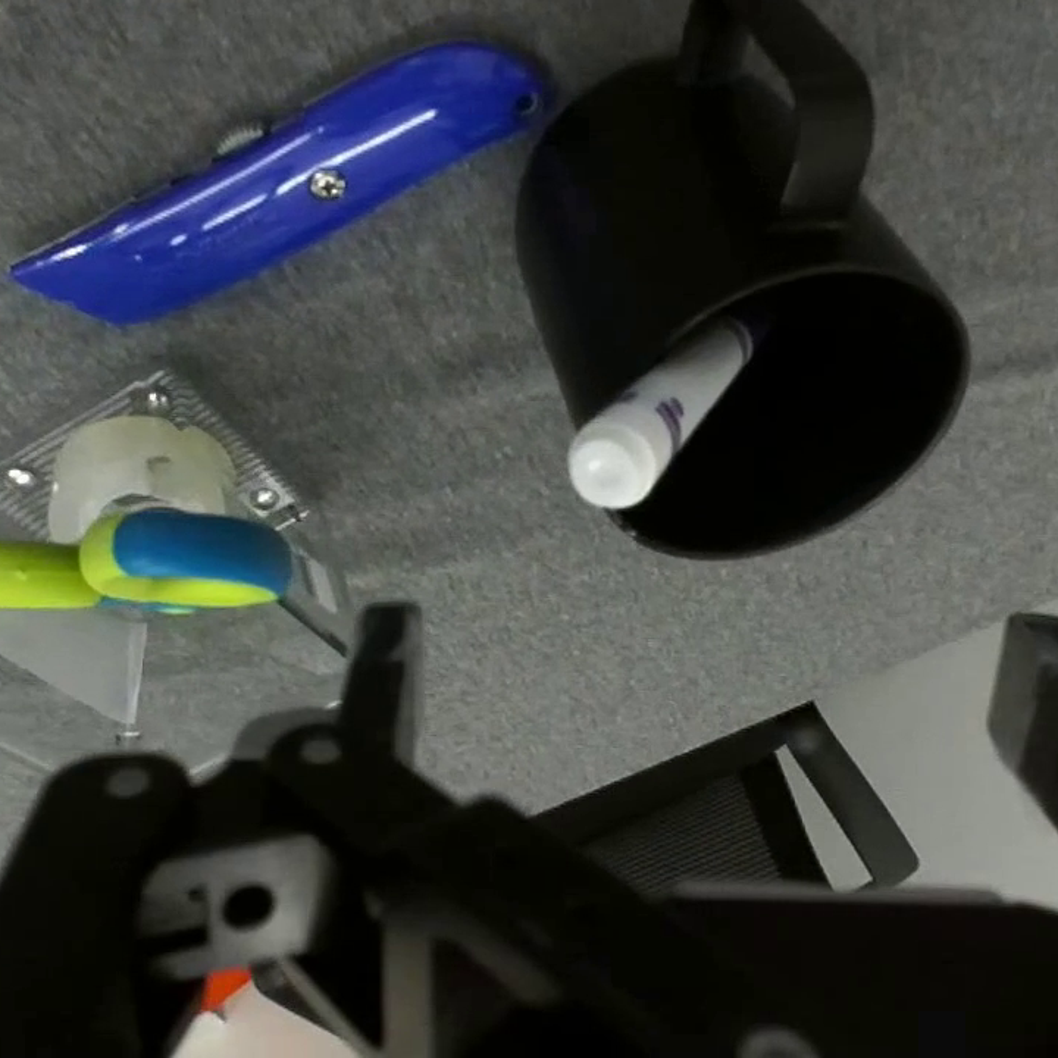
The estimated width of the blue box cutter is 2.9 cm.
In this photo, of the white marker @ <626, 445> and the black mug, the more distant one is the black mug.
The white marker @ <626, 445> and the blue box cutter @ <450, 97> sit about 12.7 cm from each other.
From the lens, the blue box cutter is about 26.5 cm away.
